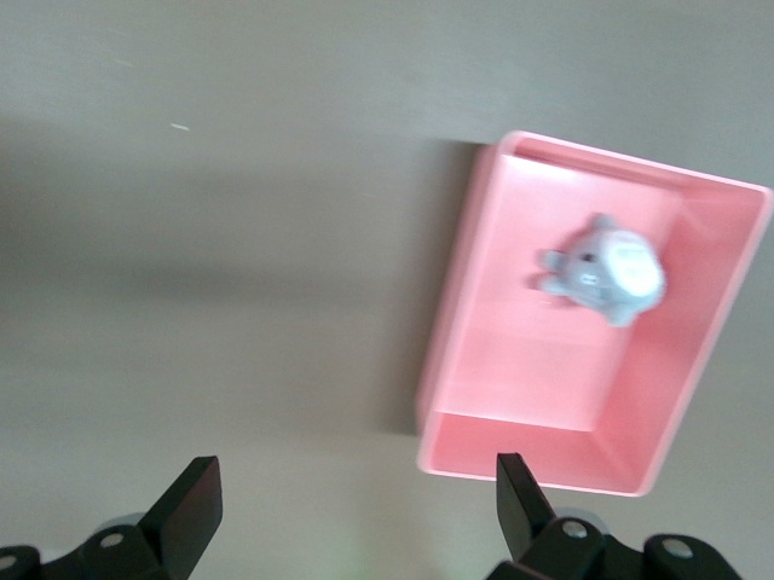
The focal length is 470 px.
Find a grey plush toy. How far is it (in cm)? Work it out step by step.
Pixel: (611, 272)
Endpoints: (569, 250), (661, 295)
Size in the image = sqrt((661 - 569)^2 + (295 - 250)^2) = 102 px
Real size: about 9.3 cm
Depth = focal length * real size / size in the image = 470 * 9.3 / 102 = 42.9 cm
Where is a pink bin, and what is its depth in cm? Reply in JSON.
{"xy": [530, 375], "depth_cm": 53.7}
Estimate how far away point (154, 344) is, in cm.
49.2
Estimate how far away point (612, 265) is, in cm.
43.3
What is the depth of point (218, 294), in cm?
48.0
